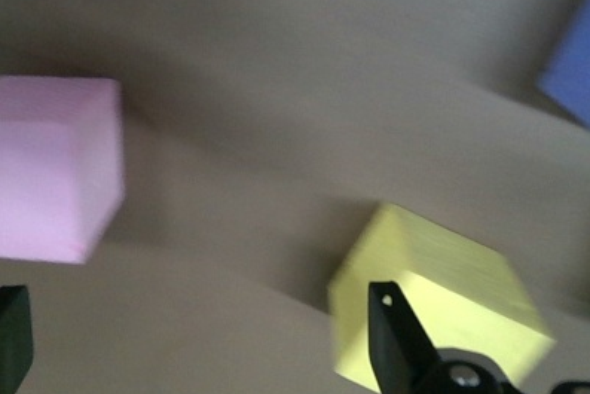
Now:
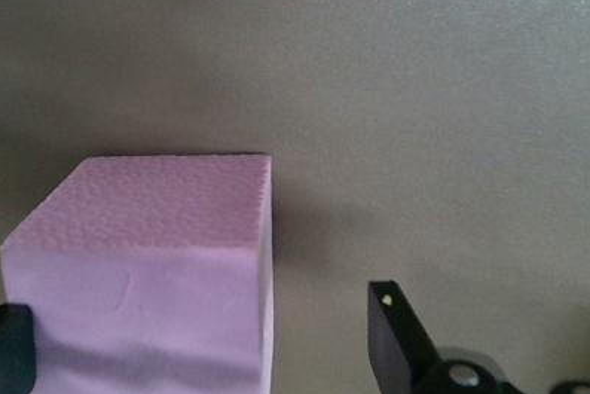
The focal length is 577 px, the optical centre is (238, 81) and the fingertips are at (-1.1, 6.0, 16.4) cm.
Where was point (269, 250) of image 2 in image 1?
[111, 129]
